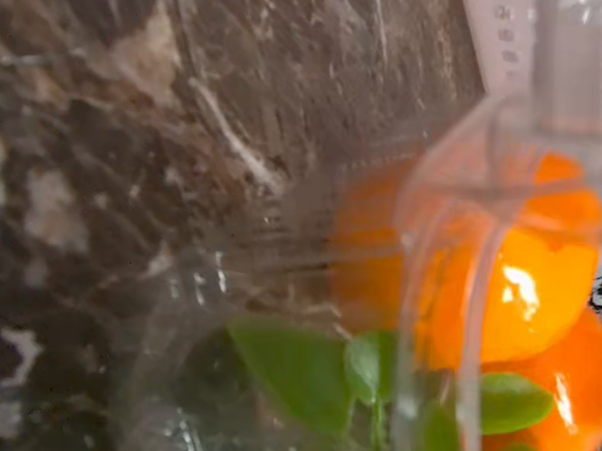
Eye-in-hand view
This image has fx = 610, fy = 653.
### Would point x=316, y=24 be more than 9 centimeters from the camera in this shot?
yes

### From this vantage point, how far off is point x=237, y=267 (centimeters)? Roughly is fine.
12

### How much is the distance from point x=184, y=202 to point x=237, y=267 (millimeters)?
17

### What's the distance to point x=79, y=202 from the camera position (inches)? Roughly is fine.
4

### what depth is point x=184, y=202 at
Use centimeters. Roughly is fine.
11

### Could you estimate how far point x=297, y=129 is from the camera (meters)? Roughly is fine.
0.14

